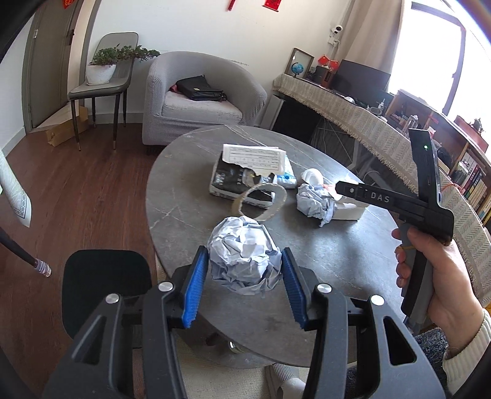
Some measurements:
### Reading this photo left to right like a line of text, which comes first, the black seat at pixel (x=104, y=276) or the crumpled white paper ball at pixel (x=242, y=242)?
the black seat

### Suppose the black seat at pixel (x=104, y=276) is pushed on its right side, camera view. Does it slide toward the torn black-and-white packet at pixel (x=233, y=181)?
no

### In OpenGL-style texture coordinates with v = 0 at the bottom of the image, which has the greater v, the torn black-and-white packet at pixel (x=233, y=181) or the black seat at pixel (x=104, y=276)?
the torn black-and-white packet

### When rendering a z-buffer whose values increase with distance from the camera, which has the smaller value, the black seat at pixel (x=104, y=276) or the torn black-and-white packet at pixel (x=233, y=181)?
the torn black-and-white packet

